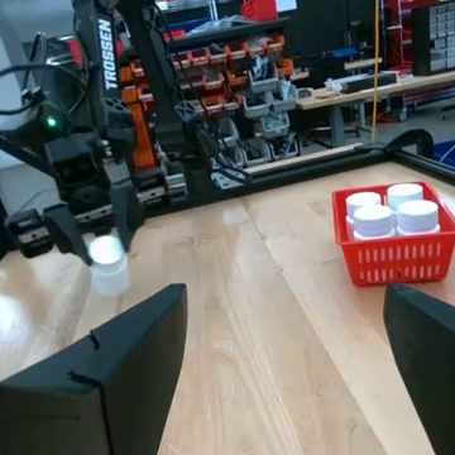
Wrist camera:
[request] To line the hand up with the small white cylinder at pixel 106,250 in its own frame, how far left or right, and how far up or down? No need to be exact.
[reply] 15 centimetres left, then 11 centimetres down
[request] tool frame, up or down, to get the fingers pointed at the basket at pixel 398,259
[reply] Down
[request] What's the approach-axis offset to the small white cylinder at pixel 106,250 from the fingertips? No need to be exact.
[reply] 29 centimetres
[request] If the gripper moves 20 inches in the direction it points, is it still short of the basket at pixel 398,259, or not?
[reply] No
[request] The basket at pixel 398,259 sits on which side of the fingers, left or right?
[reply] Right
